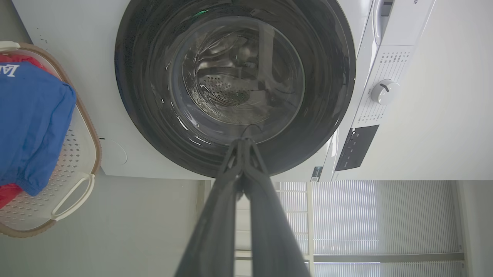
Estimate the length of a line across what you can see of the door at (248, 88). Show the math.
Physical span ≈ 49.0 cm
Opposite edges: (118, 88), (353, 88)
Span in pixels = 353 - 118 = 235 px
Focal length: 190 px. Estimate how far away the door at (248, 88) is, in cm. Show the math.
Depth = focal length × physical span / span in pixels = 190 × 49.0 / 235 = 39.6 cm
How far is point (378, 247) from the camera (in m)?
1.687
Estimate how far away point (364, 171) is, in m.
0.590
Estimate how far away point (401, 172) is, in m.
0.606
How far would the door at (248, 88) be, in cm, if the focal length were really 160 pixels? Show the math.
Depth = focal length × physical span / span in pixels = 160 × 49.0 / 235 = 33.4 cm
